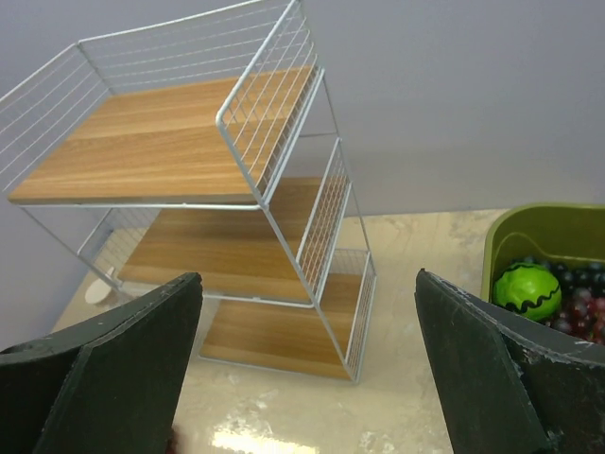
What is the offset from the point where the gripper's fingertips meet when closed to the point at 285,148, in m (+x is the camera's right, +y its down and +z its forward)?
(-0.019, -0.088, 0.159)

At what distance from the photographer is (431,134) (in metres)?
0.612

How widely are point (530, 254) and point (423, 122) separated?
0.855 feet

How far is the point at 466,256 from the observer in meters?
0.659

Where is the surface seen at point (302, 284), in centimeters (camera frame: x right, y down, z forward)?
(-0.7, 5.1, 36.9)

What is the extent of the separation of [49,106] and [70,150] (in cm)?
40.2

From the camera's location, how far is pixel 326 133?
0.641 meters

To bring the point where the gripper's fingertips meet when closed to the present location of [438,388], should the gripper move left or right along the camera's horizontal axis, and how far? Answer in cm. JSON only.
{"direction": "right", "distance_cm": 4.4}

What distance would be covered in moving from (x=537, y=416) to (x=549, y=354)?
1.3 centimetres

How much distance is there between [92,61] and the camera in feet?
1.507

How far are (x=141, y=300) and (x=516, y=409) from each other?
98mm

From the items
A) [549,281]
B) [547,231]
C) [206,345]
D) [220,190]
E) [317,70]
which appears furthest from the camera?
[206,345]

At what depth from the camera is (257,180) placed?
28.2 centimetres

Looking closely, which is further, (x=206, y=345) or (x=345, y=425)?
(x=206, y=345)

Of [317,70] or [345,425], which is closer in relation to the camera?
[317,70]

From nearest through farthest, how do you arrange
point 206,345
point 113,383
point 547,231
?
point 113,383 → point 547,231 → point 206,345

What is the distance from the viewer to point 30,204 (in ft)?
1.220

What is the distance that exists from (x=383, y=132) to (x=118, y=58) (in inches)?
15.79

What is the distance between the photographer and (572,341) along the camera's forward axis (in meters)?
0.078

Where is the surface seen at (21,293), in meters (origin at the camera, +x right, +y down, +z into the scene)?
(-0.626, 0.132, 0.796)

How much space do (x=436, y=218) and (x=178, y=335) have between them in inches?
26.73

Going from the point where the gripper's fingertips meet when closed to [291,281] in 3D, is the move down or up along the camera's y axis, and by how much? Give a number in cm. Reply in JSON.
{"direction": "down", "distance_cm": 3.6}

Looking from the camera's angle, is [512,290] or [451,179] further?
[451,179]

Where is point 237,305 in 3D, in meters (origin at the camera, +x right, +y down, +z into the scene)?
(-0.138, 0.139, 0.709)

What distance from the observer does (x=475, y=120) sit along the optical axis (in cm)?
57.6

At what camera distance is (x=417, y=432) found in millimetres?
510

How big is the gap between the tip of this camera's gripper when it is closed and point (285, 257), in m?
0.291
